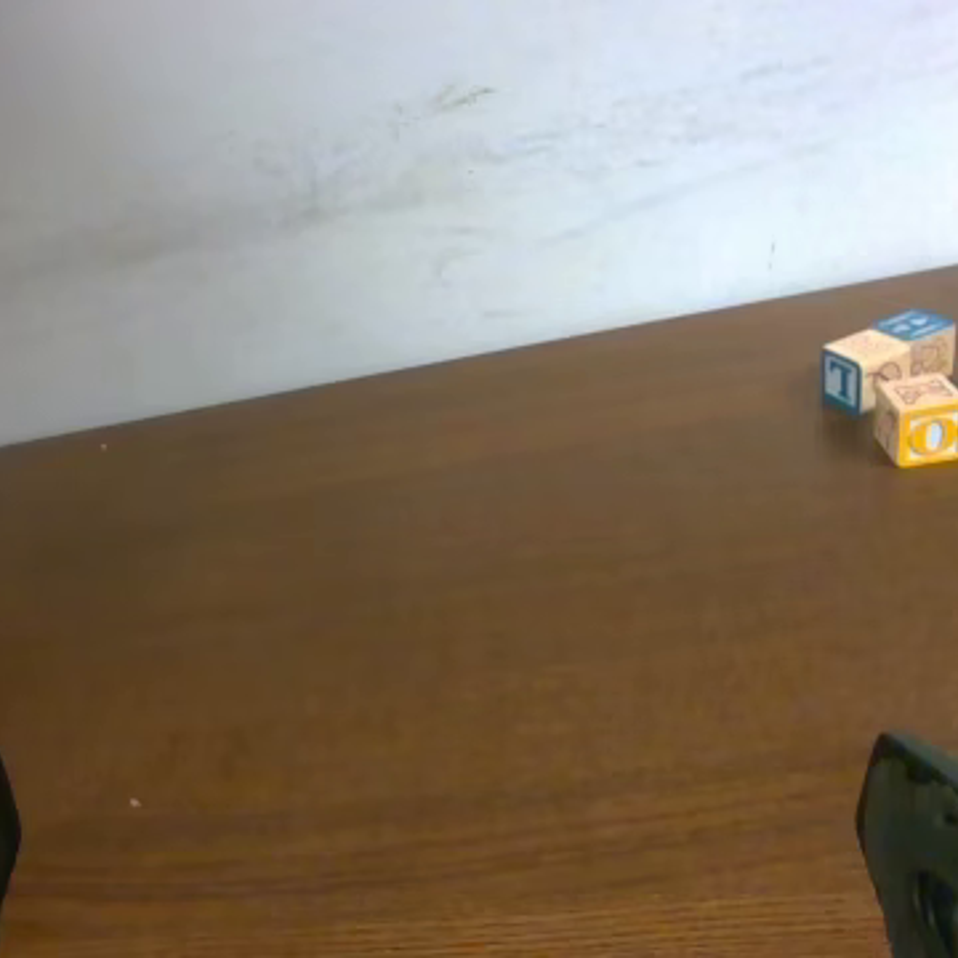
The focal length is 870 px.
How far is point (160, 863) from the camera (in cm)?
30.2
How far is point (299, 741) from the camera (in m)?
0.337
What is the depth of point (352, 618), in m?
0.396
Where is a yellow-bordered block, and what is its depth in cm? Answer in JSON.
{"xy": [924, 416], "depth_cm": 38.2}
